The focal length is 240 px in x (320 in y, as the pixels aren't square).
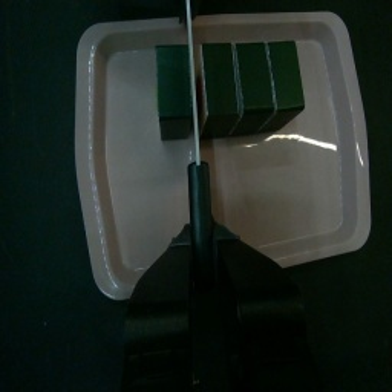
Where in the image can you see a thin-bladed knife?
(196,207)

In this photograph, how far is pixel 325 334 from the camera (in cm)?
17.0

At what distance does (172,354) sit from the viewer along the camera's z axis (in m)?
0.071

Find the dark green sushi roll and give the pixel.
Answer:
(253, 84)

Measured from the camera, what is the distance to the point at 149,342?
7.0cm

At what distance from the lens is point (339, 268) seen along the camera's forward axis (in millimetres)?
173

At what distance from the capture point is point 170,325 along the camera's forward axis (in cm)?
7.1

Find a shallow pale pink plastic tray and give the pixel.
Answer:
(92, 153)

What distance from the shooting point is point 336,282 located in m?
0.172

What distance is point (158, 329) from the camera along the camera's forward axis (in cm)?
7.0
